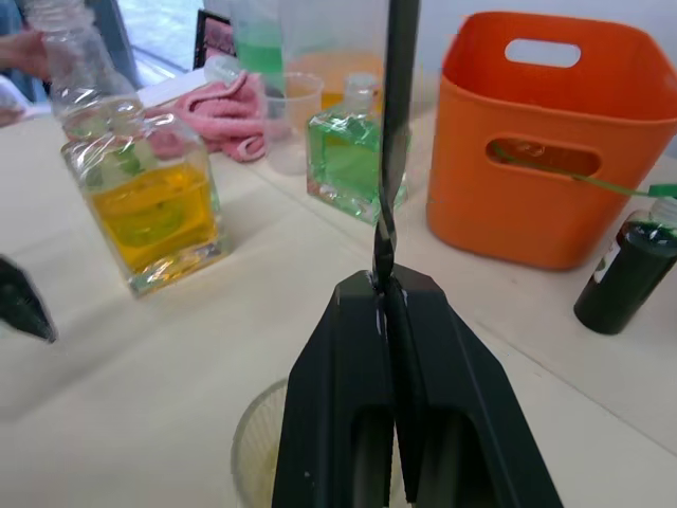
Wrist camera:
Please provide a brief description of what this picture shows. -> A black gripper holds a slender dark implement above a light table with glass bottles of coloured liquid, an orange container and a pink cloth.
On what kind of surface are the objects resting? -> A pale tabletop
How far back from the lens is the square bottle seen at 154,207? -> 0.303m
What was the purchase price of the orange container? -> The photograph does not show the price of the orange container, so it cannot be determined.
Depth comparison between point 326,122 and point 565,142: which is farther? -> Point 326,122
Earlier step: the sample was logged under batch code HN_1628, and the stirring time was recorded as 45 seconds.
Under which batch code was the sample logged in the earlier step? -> HN_1628
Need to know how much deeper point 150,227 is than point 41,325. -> 0.125m
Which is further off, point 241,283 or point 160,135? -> Point 241,283
